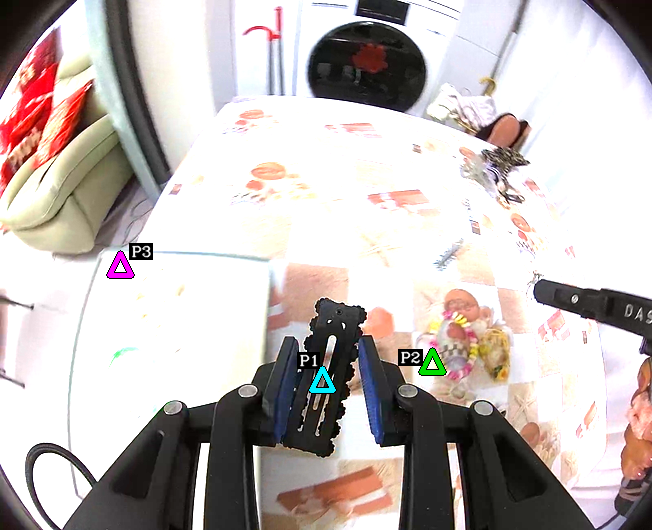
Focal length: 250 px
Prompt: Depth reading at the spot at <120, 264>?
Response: 0.170 m

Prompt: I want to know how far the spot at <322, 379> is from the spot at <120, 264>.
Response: 0.203 m

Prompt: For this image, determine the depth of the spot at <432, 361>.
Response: 0.228 m

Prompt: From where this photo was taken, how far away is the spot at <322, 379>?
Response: 0.116 m

